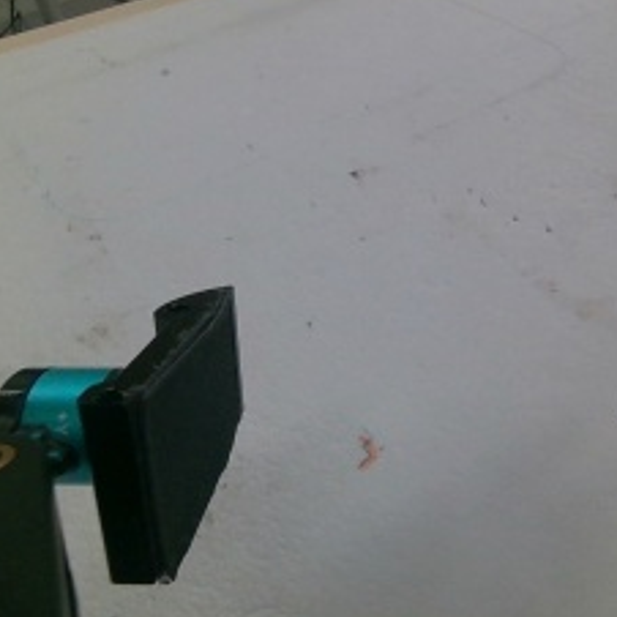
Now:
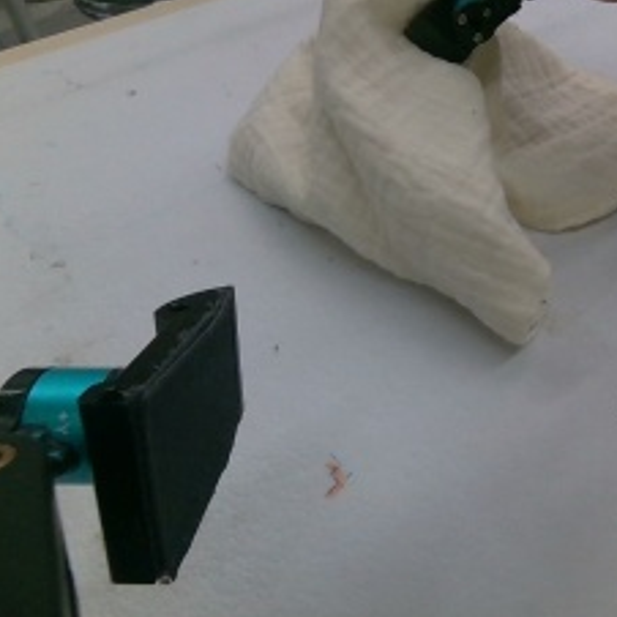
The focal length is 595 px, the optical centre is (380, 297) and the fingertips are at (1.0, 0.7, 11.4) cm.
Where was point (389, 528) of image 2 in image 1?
[420, 500]
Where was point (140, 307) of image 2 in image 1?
[174, 280]
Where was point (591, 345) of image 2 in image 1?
out of view
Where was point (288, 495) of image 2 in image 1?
[321, 466]
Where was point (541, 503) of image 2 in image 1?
[570, 481]
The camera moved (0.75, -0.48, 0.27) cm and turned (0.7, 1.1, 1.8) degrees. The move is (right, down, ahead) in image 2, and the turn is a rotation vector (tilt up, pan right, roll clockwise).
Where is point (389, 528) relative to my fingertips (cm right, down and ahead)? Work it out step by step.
In image 1: (420, 500)
Lens distortion: small
With the camera's turn undone = (420, 500) rotated by (-0.7, -1.1, -1.8) degrees = (415, 507)
Shift in x = 415 − 389 = 26 px
Pixels from centre = 415 − 380 = 35 px
Depth = (focal length × move right − pixels from centre × move ahead) / shift = (595 × 0.75 − 35 × 0.27) / 26 = (446.25 − 9.45) / 26 = 436.8 / 26 = 16.8 cm
Right of the camera = (x − centre x) × depth / focal length = (389 − 380) × 16.8 / 595 = 0.3 cm
Down from the camera = (y − centre y) × depth / focal length = (528 − 297) × 16.8 / 595 = 6.5 cm
Offset = (right, down, depth) − fingertips = (0.3, 6.5, 16.8) − (1.0, 0.7, 11.4) = (-0.7, 5.8, 5.4) cm
Is that point where the fingertips would close? no
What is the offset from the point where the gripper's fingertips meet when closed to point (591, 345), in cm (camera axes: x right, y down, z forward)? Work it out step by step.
In image 1: out of view, so can't triangulate
Depth by eye ≈ 20.4 cm
Right of the camera = (x − centre x) × depth / focal length = (591 − 380) × 20.4 / 595 = 7.2 cm
Down from the camera = (y − centre y) × depth / focal length = (345 − 297) × 20.4 / 595 = 1.6 cm
Offset = (right, down, depth) − fingertips = (7.2, 1.6, 20.4) − (1.0, 0.7, 11.4) = (6.2, 0.9, 9.0) cm
Is that point where the fingertips would close? no
